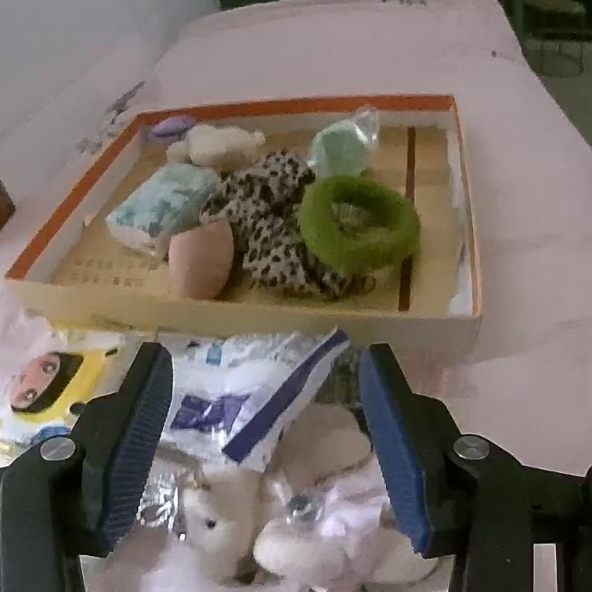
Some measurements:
Loading items starting from the right side of the image, is the green scrunchie loaded after or before the white plush toy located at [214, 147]? before
Turn this photo 90° to the right: does the green scrunchie end up above or below the white plush toy? below
If the camera pans left, will the orange-rimmed box located at [71, 274] drift toward the middle of the frame? yes
If the image is covered over from the bottom upward, is the green scrunchie hidden before the blue-white plastic pack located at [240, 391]? no
Would the orange-rimmed box located at [71, 274] get closer to the centre if the camera's view shifted right? no
Would a camera move just long enough to touch the white plush toy be too short to touch the blue-white plastic pack? no
